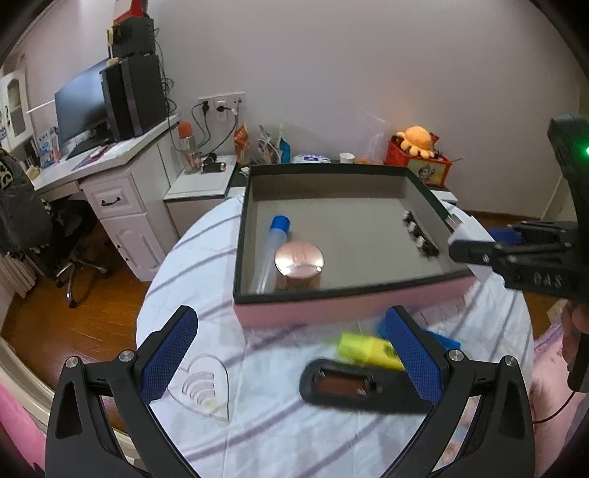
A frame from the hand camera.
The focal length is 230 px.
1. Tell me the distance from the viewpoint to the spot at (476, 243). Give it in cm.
Roughly 13.1cm from the viewpoint.
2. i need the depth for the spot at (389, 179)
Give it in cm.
About 36.3cm.
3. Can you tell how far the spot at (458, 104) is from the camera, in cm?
Somewhere near 87.8cm.
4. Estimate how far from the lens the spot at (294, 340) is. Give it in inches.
That's 8.1in.
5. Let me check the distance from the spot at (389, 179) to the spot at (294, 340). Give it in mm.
My estimate is 311mm.
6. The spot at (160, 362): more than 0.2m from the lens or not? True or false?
false
